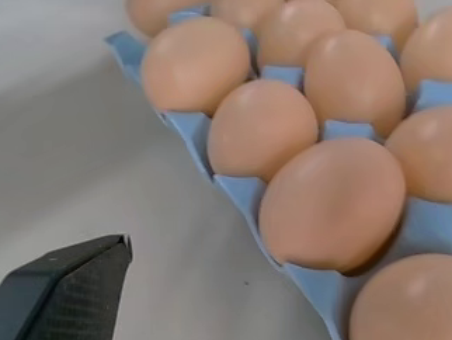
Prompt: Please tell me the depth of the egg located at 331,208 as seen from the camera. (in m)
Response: The egg located at 331,208 sits about 0.171 m away.

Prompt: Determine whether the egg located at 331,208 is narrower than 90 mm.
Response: yes

